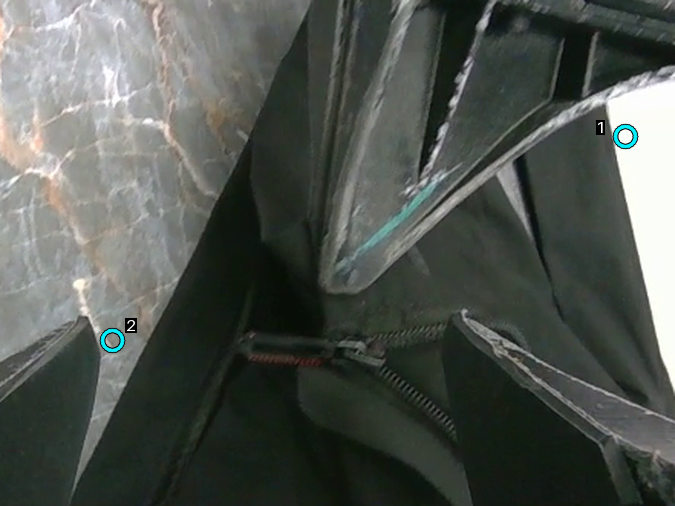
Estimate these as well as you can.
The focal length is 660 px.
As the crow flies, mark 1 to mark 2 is 65.5 centimetres.
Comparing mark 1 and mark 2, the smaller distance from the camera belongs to mark 2.
